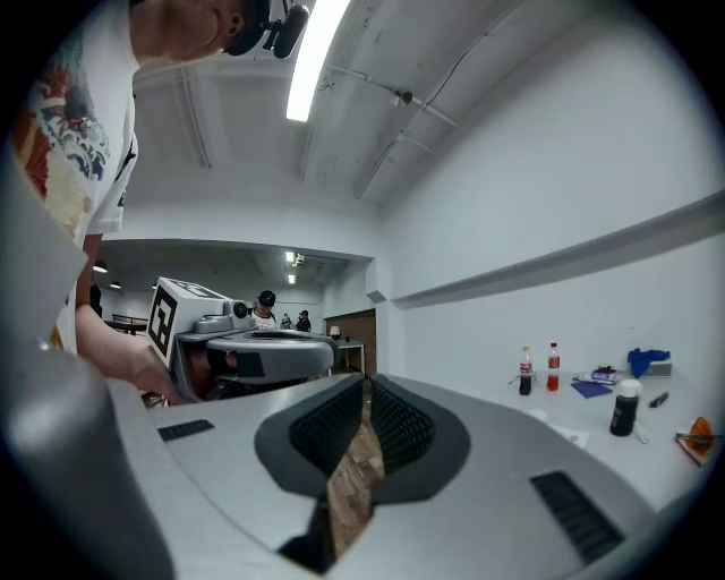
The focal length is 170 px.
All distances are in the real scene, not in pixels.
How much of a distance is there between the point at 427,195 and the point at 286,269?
4.545 m

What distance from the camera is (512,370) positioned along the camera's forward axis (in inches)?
39.05

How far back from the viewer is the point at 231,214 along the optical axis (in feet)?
6.185

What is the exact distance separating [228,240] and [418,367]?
2.933m

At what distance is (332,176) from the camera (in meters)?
2.408

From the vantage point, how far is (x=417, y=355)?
6.713 ft

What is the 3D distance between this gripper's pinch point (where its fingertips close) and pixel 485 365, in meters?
1.617

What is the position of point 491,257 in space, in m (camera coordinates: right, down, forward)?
(0.956, -0.254, 1.122)

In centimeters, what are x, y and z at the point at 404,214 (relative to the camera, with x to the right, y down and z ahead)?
(54.1, -103.3, 217.6)

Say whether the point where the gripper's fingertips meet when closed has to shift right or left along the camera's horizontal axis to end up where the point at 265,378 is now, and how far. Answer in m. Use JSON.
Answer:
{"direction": "left", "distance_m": 0.067}

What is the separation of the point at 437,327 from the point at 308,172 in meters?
2.692

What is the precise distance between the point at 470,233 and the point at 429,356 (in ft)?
4.488

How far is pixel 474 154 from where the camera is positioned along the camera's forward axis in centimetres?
116.7

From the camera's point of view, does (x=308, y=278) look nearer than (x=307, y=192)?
No

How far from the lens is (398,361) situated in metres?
2.295

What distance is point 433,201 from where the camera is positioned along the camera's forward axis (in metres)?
1.688

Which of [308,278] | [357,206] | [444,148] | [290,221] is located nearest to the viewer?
[444,148]

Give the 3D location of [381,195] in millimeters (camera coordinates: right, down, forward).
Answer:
(272, -1591, 2632)

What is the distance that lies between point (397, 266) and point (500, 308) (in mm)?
1412

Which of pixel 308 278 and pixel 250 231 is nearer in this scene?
pixel 250 231

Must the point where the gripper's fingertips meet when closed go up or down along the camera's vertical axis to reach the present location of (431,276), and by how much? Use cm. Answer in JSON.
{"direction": "up", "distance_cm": 20.1}

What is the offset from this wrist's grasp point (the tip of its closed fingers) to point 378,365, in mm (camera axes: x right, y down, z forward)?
(224, 1091, 2418)

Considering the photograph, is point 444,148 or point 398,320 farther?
point 398,320

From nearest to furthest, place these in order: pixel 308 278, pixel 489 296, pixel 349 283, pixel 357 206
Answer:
1. pixel 489 296
2. pixel 357 206
3. pixel 349 283
4. pixel 308 278

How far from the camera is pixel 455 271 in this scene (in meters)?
1.437

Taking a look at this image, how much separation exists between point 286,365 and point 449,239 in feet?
5.654

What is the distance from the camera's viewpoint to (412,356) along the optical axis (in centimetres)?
212.8
